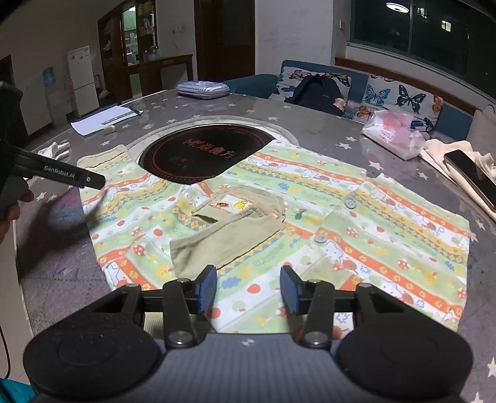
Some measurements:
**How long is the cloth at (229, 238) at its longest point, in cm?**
Approx. 9.9 centimetres.

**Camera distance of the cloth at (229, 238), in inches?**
Approx. 7.5 inches.

